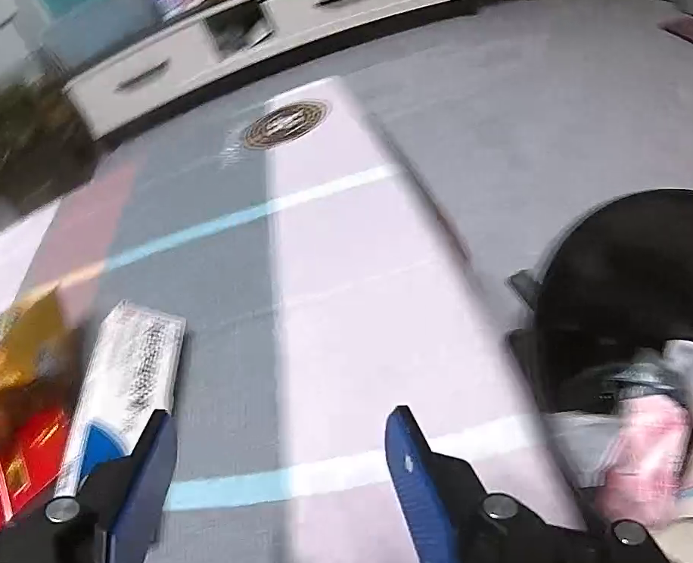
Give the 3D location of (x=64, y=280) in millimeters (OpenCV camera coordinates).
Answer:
(-255, -3, 370)

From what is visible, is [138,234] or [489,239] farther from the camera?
[489,239]

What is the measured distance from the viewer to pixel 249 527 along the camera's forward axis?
0.185 metres

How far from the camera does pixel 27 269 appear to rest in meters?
0.410

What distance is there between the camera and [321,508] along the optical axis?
0.185m

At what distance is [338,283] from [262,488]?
0.410 ft

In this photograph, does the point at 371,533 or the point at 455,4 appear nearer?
the point at 371,533

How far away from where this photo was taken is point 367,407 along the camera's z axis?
0.214 meters

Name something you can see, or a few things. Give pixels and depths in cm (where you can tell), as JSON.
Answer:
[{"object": "round dark badge", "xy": [287, 123], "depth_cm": 43.5}, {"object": "pink soft packet", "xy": [644, 452]}]

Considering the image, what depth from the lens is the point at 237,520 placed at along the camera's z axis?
7.41 inches

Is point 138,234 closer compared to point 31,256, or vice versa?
point 138,234

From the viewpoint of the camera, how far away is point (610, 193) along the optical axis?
0.847m

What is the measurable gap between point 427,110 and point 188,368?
1161 millimetres

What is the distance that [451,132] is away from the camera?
1.133 metres

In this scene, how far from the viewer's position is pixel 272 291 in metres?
0.283

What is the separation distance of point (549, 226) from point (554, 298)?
68.1 cm

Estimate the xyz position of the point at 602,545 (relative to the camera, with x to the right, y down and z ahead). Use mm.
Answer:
(50, 48, 67)

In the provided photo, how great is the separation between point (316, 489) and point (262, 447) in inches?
1.45
